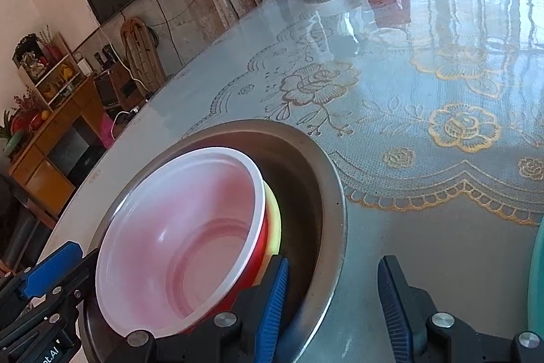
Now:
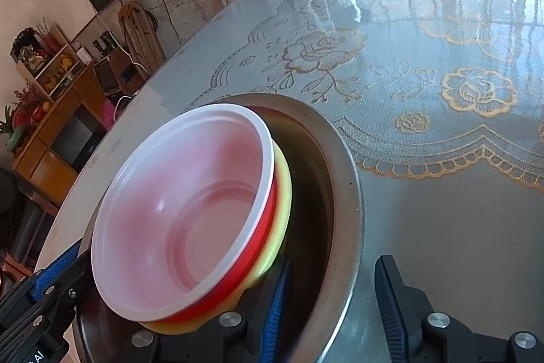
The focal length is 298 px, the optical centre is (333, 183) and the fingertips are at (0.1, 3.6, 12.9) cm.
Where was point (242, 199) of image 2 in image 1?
[236, 235]
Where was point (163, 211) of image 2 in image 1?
[164, 242]
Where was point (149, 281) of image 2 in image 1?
[150, 304]
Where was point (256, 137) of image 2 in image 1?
[249, 179]
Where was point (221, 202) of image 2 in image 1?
[218, 238]
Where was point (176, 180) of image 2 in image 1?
[177, 215]
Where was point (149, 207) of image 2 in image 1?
[152, 238]
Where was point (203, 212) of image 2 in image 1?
[201, 246]
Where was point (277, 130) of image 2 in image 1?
[273, 158]
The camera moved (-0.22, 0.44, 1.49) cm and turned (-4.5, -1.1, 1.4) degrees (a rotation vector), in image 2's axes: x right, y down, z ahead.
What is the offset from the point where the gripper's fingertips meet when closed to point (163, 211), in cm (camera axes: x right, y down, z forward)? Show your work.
Match in image 1: (164, 242)
Lens distortion: too large to triangulate
Depth by eye ≈ 15.8 cm
Right of the camera ≈ -10.3 cm
Down from the camera ≈ 1.7 cm
Offset = (right, down, depth) - fingertips = (-10.3, 1.7, 15.8) - (0.1, 3.6, 12.9) = (-10.4, -1.9, 2.9) cm
Is that point where the fingertips would close? no
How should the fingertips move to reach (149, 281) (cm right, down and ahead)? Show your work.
Match in image 1: (150, 304)
Lens distortion: too large to triangulate
Depth by eye ≈ 13.2 cm
Right of the camera ≈ -9.9 cm
Down from the camera ≈ 5.3 cm
Offset = (right, down, depth) - fingertips = (-9.9, 5.3, 13.2) - (0.1, 3.6, 12.9) = (-10.0, 1.7, 0.3) cm
Is that point where the fingertips would close? no
